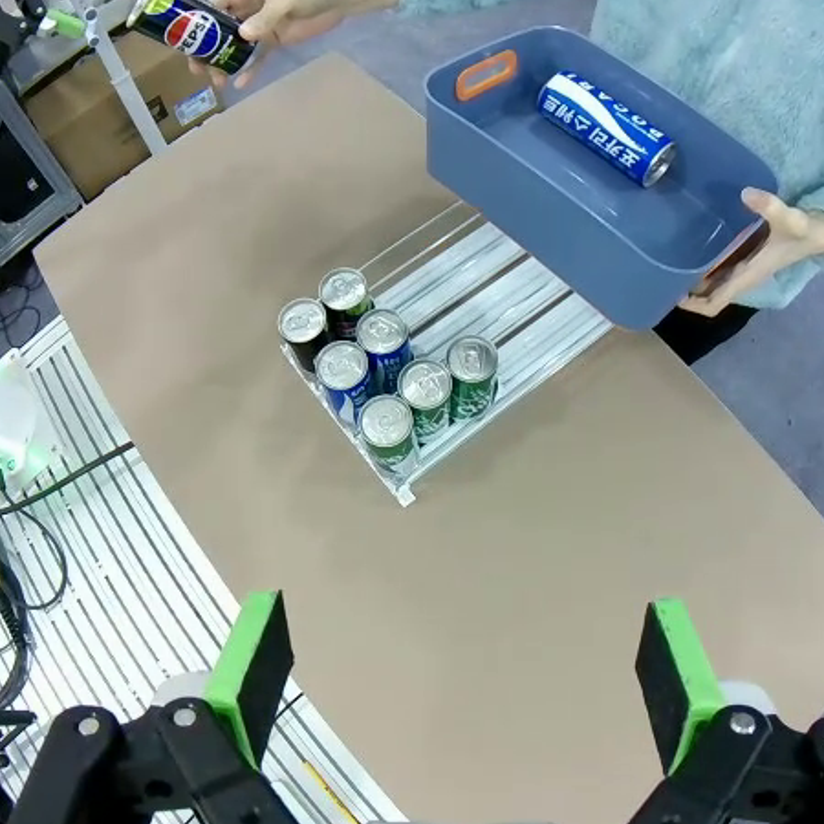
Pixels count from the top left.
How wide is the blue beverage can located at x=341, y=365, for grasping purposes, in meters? ~0.045 m
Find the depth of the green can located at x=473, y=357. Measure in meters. ~0.638 m
